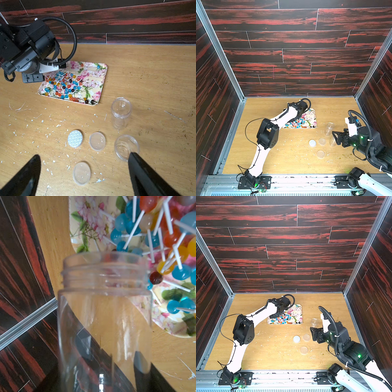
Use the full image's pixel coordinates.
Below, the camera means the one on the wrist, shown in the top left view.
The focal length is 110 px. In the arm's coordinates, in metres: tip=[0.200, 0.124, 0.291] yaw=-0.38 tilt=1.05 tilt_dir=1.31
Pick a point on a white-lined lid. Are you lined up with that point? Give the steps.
White-lined lid: at (75, 138)
Where the gripper would land if it went straight down: (102, 169)
Offset right in the picture ≈ -0.085 m
Offset up in the picture ≈ 0.088 m
Picture right, in the arm's axes = (cos(yaw), sin(yaw)) = (cos(-0.38), sin(-0.38)) = (0.929, -0.371)
Picture up, in the arm's axes = (-sin(yaw), cos(yaw)) = (0.371, 0.929)
Move = offset right × picture right + offset up × picture up = -0.085 × (0.929, -0.371) + 0.088 × (0.371, 0.929) = (-0.046, 0.113) m
New position = tip + move = (0.200, 0.124) + (-0.046, 0.113) = (0.154, 0.237) m
Length of the move = √((-0.046)² + 0.113²) = 0.122 m
Lined up (within 0.02 m)? 0.122 ≥ 0.02, so no
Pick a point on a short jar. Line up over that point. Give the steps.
Short jar: at (125, 147)
Where the gripper would land if it went straight down: (102, 169)
Offset right in the picture ≈ 0.078 m
Offset up in the picture ≈ 0.055 m
Picture right, in the arm's axes = (cos(yaw), sin(yaw)) = (cos(-0.38), sin(-0.38)) = (0.929, -0.371)
Picture up, in the arm's axes = (-sin(yaw), cos(yaw)) = (0.371, 0.929)
Move = offset right × picture right + offset up × picture up = 0.078 × (0.929, -0.371) + 0.055 × (0.371, 0.929) = (0.093, 0.022) m
New position = tip + move = (0.200, 0.124) + (0.093, 0.022) = (0.293, 0.146) m
Length of the move = √(0.093² + 0.022²) = 0.096 m
Lined up to begin with (within 0.02 m)? 0.096 ≥ 0.02, so no
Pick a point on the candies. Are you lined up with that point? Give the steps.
Candies: at (64, 86)
Where the gripper would land if it went straight down: (102, 169)
Offset right in the picture ≈ -0.144 m
Offset up in the picture ≈ 0.307 m
Picture right, in the arm's axes = (cos(yaw), sin(yaw)) = (cos(-0.38), sin(-0.38)) = (0.929, -0.371)
Picture up, in the arm's axes = (-sin(yaw), cos(yaw)) = (0.371, 0.929)
Move = offset right × picture right + offset up × picture up = -0.144 × (0.929, -0.371) + 0.307 × (0.371, 0.929) = (-0.020, 0.339) m
New position = tip + move = (0.200, 0.124) + (-0.020, 0.339) = (0.180, 0.463) m
Length of the move = √((-0.020)² + 0.339²) = 0.340 m
Lined up (within 0.02 m)? 0.340 ≥ 0.02, so no
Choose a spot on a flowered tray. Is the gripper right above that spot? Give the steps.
Flowered tray: at (101, 85)
Where the gripper would land if it went straight down: (102, 169)
Offset right in the picture ≈ 0.023 m
Offset up in the picture ≈ 0.289 m
Picture right, in the arm's axes = (cos(yaw), sin(yaw)) = (cos(-0.38), sin(-0.38)) = (0.929, -0.371)
Picture up, in the arm's axes = (-sin(yaw), cos(yaw)) = (0.371, 0.929)
Move = offset right × picture right + offset up × picture up = 0.023 × (0.929, -0.371) + 0.289 × (0.371, 0.929) = (0.129, 0.260) m
New position = tip + move = (0.200, 0.124) + (0.129, 0.260) = (0.329, 0.384) m
Length of the move = √(0.129² + 0.260²) = 0.290 m
Lined up (within 0.02 m)? 0.290 ≥ 0.02, so no
